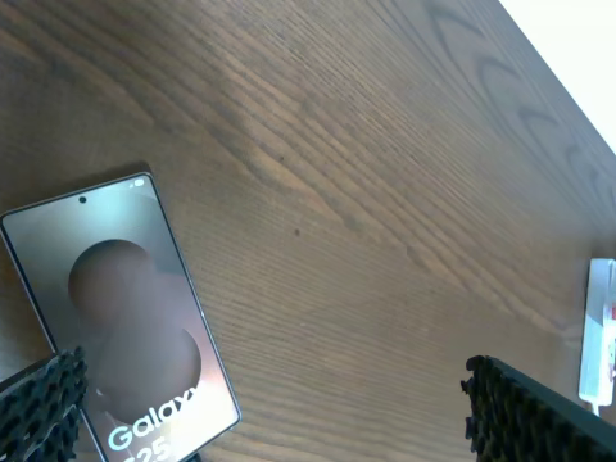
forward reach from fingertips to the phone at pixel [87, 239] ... 4.6 in
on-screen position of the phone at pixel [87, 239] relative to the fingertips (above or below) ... above
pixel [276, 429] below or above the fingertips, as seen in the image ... below
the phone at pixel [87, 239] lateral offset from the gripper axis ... 4.0 in left
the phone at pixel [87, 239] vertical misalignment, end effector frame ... 1.0 in down
